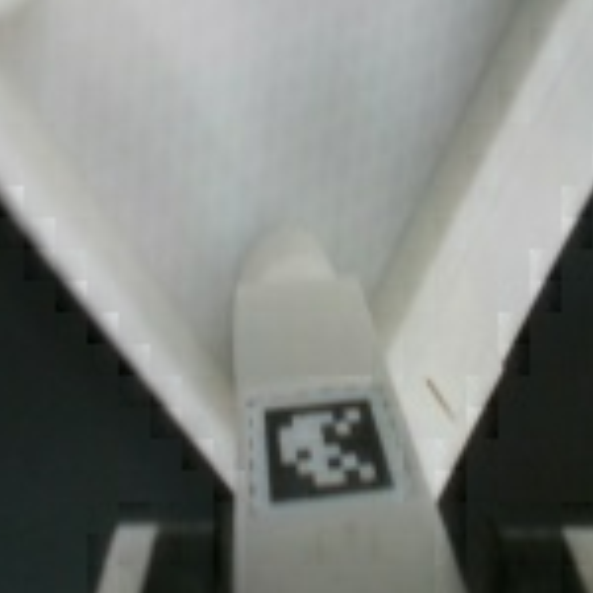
From the viewpoint of this photo, the spot at x=511, y=37 is 0.182 meters away.
The spot at x=409, y=258 has a depth from the camera of 0.181 meters.
The z-distance from the camera to the spot at x=168, y=452 is 0.195 meters.
The spot at x=591, y=432 appears at a camera distance of 0.213 meters.
The distance from the camera to the spot at x=25, y=84 is 0.172 meters.
Measured from the camera, the spot at x=45, y=338 is 0.185 meters away.
